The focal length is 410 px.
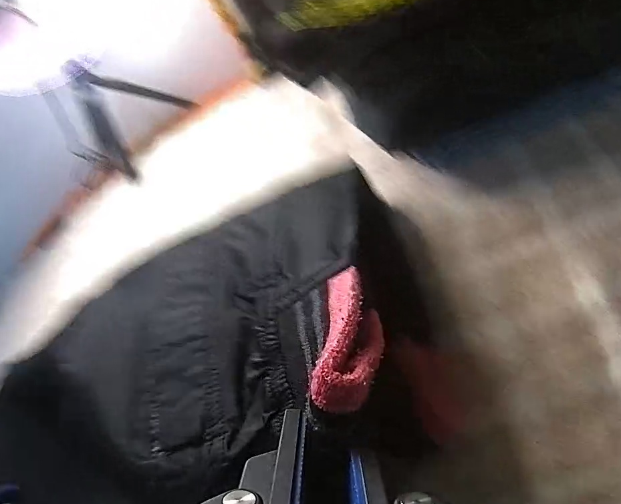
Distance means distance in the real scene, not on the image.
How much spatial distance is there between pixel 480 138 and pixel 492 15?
0.093 m

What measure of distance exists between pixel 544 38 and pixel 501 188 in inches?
3.71

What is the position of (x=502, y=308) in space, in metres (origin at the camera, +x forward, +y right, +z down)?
(0.182, 0.092, 0.025)

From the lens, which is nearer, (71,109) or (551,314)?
(551,314)

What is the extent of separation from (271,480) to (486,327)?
5.37 inches

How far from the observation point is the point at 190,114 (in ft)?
1.767

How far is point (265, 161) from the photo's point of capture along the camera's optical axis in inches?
13.94

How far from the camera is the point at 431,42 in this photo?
0.627ft

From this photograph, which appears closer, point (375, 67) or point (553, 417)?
point (553, 417)

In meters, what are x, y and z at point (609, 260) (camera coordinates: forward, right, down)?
(0.166, 0.148, -0.001)

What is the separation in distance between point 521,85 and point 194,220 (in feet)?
0.908

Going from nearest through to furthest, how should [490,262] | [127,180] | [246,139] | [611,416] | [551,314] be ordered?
[611,416] < [551,314] < [490,262] < [246,139] < [127,180]

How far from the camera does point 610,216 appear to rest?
178mm

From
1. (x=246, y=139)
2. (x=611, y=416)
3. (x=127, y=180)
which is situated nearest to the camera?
(x=611, y=416)

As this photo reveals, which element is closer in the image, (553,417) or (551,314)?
(553,417)

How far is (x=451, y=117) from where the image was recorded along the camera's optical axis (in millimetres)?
204

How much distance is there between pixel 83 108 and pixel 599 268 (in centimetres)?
53.8

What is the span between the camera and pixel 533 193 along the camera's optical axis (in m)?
0.210

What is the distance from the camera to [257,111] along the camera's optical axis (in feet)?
1.398

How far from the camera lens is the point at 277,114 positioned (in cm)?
39.9

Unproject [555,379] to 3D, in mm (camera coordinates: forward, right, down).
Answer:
(150, 107, 52)

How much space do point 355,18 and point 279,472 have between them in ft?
0.702

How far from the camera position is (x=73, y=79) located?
425 millimetres
